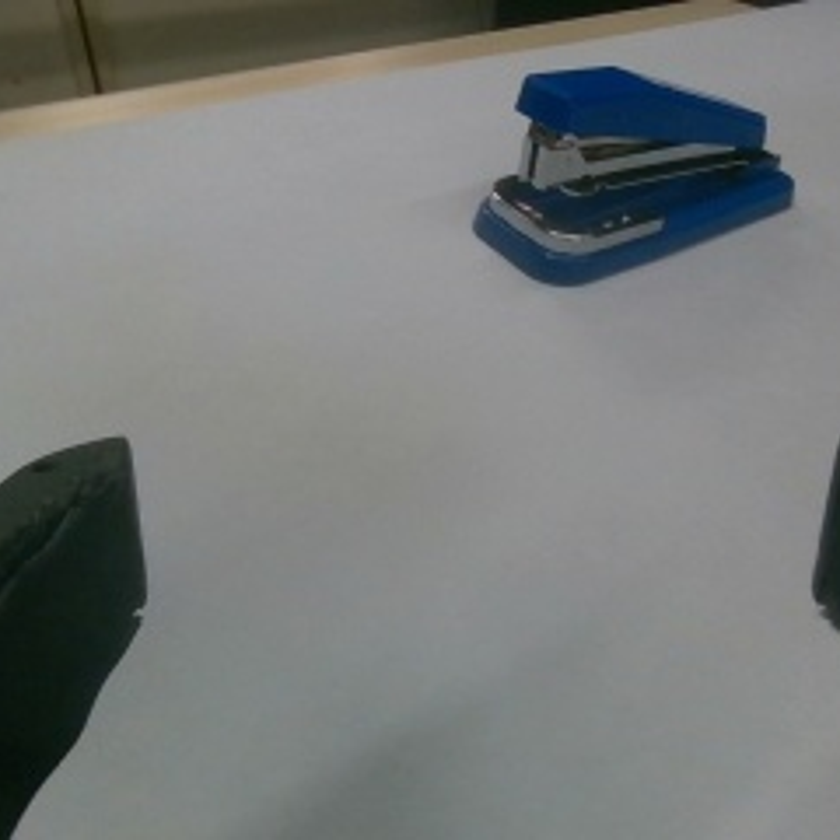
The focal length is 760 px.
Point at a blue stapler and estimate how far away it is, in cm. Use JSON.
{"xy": [652, 169], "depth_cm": 28.1}
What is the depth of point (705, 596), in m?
0.17
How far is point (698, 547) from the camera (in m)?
0.18
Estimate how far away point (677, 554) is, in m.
0.18
